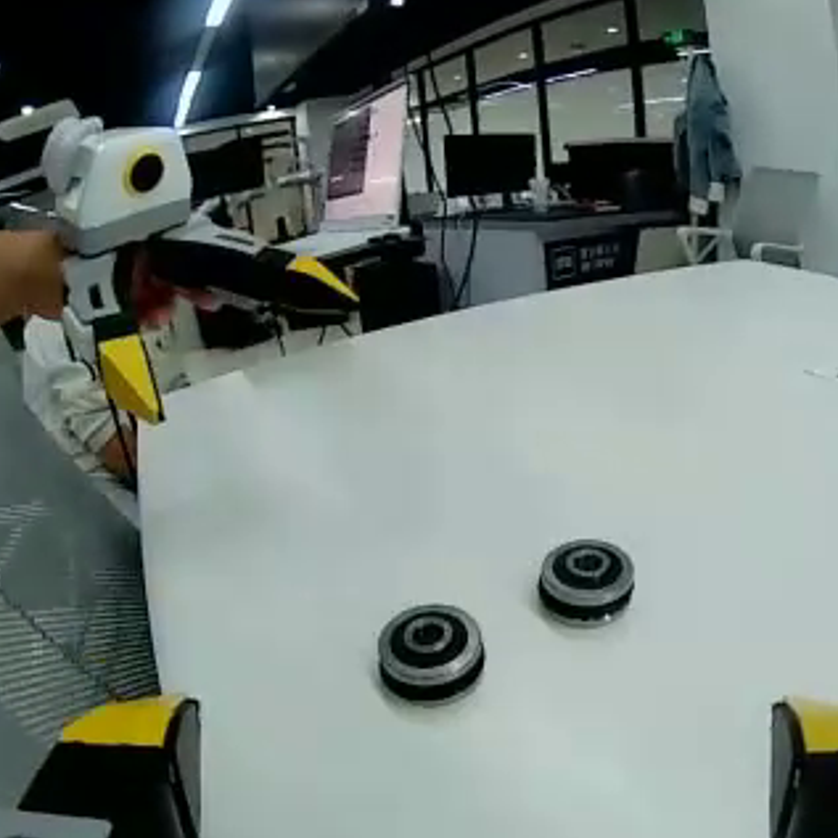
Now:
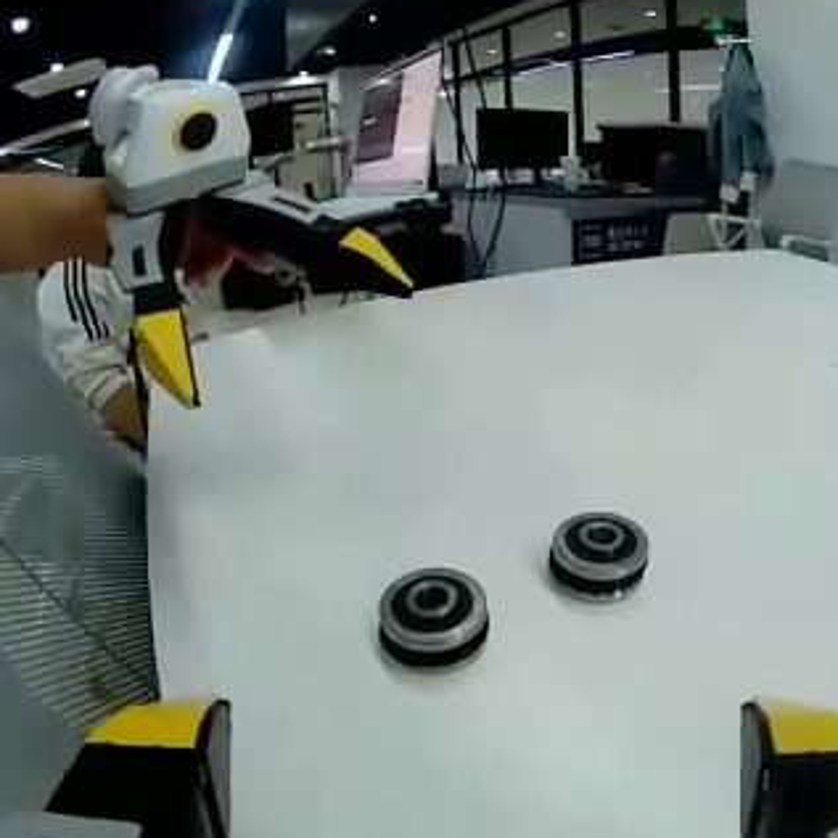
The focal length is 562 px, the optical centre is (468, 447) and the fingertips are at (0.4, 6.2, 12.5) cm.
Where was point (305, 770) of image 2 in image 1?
[313, 802]
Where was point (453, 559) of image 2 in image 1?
[446, 594]
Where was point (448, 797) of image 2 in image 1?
[454, 821]
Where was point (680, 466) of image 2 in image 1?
[662, 487]
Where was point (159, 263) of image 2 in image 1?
[115, 297]
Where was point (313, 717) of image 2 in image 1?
[318, 752]
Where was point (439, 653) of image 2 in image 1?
[438, 686]
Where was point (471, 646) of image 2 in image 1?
[469, 678]
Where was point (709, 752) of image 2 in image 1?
[712, 768]
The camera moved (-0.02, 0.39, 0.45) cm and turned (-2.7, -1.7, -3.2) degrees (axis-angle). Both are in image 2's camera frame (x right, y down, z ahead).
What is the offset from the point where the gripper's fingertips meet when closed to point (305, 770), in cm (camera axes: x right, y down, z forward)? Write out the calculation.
Same point in image 1: (313, 802)
Lens distortion: too large to triangulate
Estimated depth ≈ 16.1 cm
Right of the camera ≈ -5.5 cm
Down from the camera ≈ 10.9 cm
Offset = (right, down, depth) − fingertips = (-5.5, 10.9, 16.1) − (0.4, 6.2, 12.5) = (-5.9, 4.7, 3.6) cm
Is that point where the fingertips would close? no
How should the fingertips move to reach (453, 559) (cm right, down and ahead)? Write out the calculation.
Same point in image 1: (446, 594)
Lens distortion: small
With the camera's turn undone = (446, 594) rotated by (2.7, 1.7, 3.2) degrees = (455, 565)
Disparity in y = 565 − 559 = 6 px, too small to triangulate
Estimated depth ≈ 25.7 cm
Right of the camera = (x − centre x) × depth / focal length = (453 − 468) × 25.7 / 562 = -0.7 cm
Down from the camera = (y − centre y) × depth / focal length = (559 − 447) × 25.7 / 562 = 5.1 cm
Offset = (right, down, depth) − fingertips = (-0.7, 5.1, 25.7) − (0.4, 6.2, 12.5) = (-1.1, -1.1, 13.2) cm
Is that point where the fingertips would close? no
